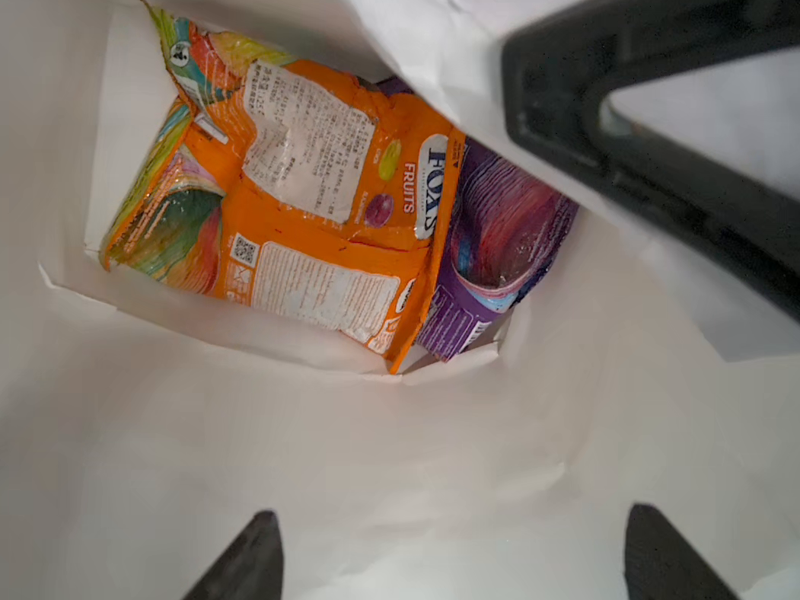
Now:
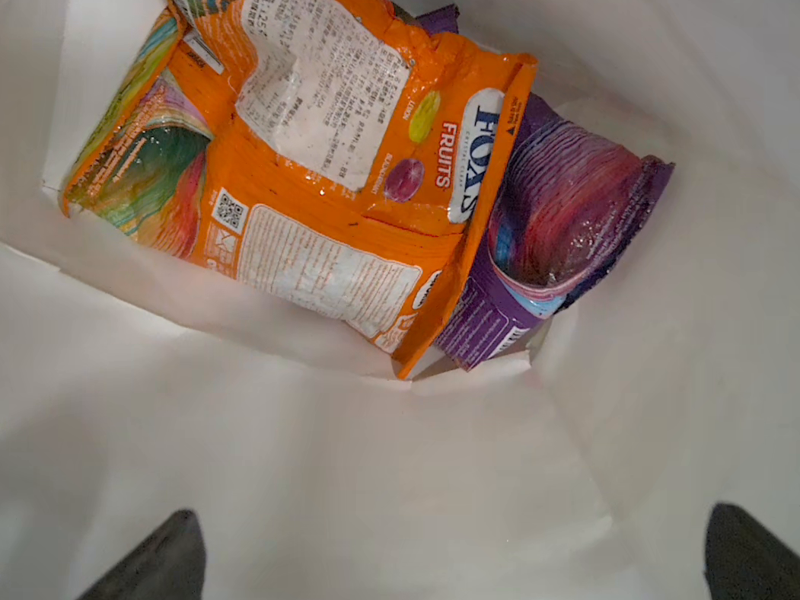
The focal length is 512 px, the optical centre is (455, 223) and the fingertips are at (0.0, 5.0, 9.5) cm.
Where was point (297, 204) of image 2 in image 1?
[297, 238]
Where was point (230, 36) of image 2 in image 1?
[234, 116]
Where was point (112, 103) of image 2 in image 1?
[139, 176]
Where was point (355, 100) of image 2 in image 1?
[334, 153]
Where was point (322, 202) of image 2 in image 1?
[317, 234]
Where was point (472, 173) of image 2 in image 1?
[430, 199]
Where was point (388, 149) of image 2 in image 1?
[364, 188]
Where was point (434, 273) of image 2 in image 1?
[410, 281]
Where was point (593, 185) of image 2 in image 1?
[527, 203]
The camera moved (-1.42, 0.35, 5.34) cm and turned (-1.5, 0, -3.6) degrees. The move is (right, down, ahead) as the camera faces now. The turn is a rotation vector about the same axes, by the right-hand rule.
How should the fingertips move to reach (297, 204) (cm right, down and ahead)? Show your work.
Same point in image 1: (297, 238)
Lens distortion: small, but non-square pixels can throw off triangulation
Depth by eye ~ 19.3 cm
Right of the camera = (x - centre x) * depth / focal length = (297 - 455) * 19.3 / 512 = -6.0 cm
Down from the camera = (y - centre y) * depth / focal length = (204 - 223) * 19.3 / 512 = -0.7 cm
From the fingertips = (right, down, depth) - fingertips = (-6.0, -0.7, 19.3) - (0.0, 5.0, 9.5) = (-6.0, -5.7, 9.8) cm
Between the fingers? no
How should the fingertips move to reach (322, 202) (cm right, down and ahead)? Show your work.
Same point in image 1: (317, 234)
Lens distortion: small, but non-square pixels can throw off triangulation
Depth by eye ~ 19.3 cm
Right of the camera = (x - centre x) * depth / focal length = (322 - 455) * 19.3 / 512 = -5.0 cm
Down from the camera = (y - centre y) * depth / focal length = (202 - 223) * 19.3 / 512 = -0.8 cm
From the fingertips = (right, down, depth) - fingertips = (-5.0, -0.8, 19.3) - (0.0, 5.0, 9.5) = (-5.0, -5.8, 9.8) cm
Between the fingers? no
